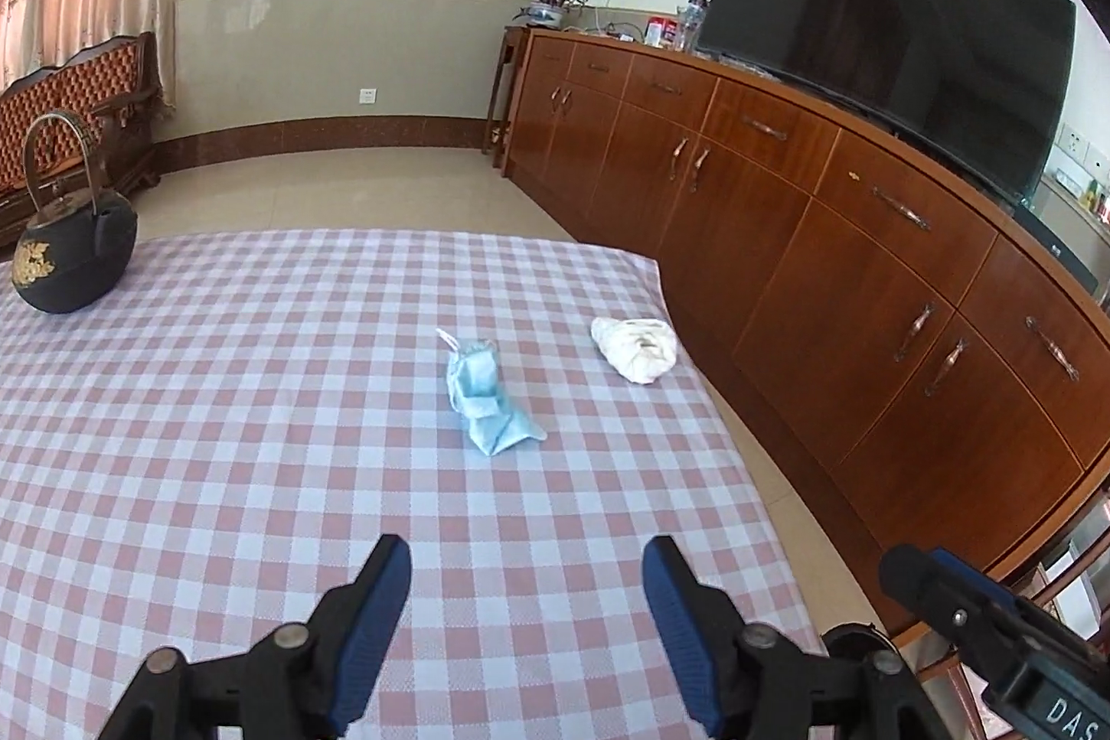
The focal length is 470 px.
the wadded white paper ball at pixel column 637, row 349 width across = 2 inches
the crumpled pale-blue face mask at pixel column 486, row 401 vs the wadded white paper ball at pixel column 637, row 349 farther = the wadded white paper ball
